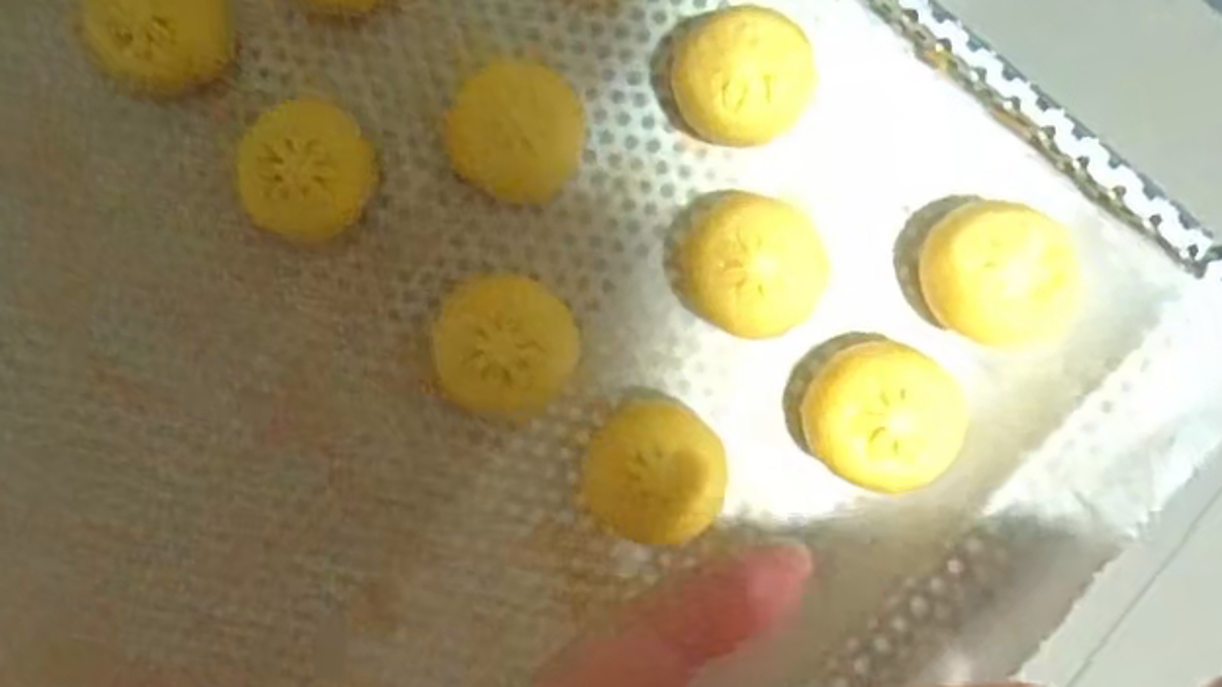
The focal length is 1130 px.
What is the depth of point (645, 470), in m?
0.214
